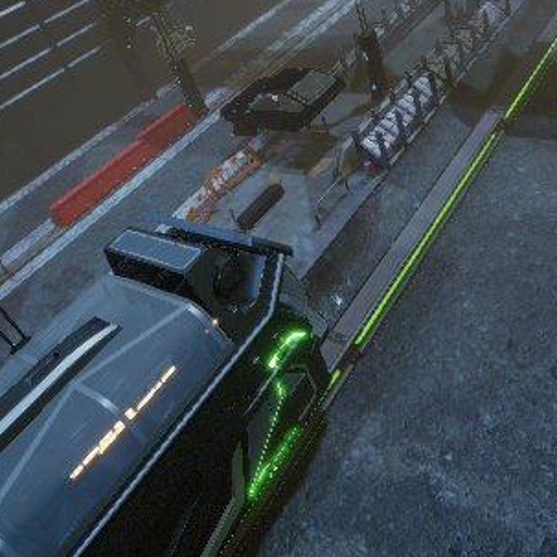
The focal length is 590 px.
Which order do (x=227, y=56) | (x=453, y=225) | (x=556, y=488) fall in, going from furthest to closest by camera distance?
(x=227, y=56), (x=453, y=225), (x=556, y=488)

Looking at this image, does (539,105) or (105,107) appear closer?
(539,105)

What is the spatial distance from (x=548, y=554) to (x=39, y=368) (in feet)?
27.7

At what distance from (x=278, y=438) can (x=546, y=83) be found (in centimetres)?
1629

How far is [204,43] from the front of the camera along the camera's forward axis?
2940 cm

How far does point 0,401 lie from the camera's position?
8108mm

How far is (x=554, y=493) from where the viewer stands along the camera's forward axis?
10.5 meters

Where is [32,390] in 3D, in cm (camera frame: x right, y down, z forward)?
(-311, 136, 806)

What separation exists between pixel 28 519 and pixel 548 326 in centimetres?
1048

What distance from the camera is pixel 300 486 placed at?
12.3 meters

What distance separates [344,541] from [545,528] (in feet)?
11.5

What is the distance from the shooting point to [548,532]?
33.2ft

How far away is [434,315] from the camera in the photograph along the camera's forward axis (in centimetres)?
1415

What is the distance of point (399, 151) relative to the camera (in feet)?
57.8

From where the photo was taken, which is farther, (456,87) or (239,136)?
(239,136)

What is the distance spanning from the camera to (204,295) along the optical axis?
8752mm

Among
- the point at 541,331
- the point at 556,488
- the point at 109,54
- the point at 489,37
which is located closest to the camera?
the point at 556,488

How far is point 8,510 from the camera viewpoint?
8.87 meters

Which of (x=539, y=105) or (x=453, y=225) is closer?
(x=453, y=225)

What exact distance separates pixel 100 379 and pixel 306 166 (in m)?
10.8

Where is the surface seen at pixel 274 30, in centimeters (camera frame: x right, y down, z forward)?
(-16, -1297, 2932)

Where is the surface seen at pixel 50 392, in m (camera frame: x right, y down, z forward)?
(-2.91, 1.40, 8.14)

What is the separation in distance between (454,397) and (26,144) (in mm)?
19636
